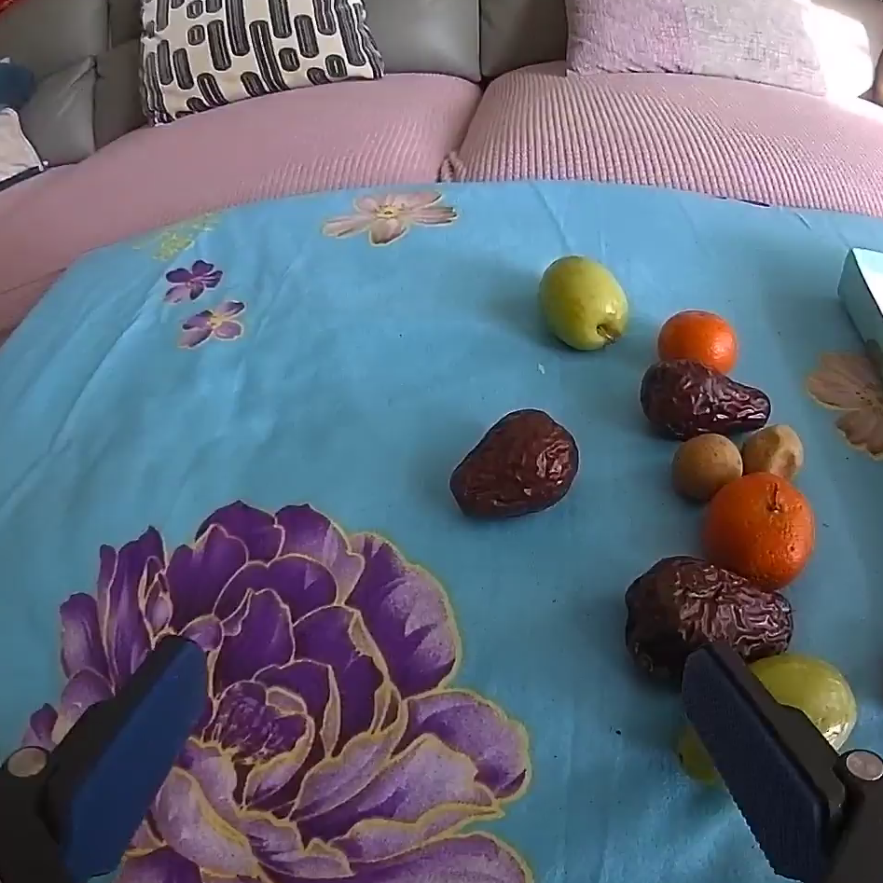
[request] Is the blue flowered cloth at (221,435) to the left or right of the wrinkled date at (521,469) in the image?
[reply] left
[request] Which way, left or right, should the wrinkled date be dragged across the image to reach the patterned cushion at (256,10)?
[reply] left
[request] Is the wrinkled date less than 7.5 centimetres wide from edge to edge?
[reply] yes
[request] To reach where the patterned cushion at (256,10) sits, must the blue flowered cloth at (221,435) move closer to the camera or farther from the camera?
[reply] farther
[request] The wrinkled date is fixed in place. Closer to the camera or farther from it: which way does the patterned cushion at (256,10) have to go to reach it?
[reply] closer
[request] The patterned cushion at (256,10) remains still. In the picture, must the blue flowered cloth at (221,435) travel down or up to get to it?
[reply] up
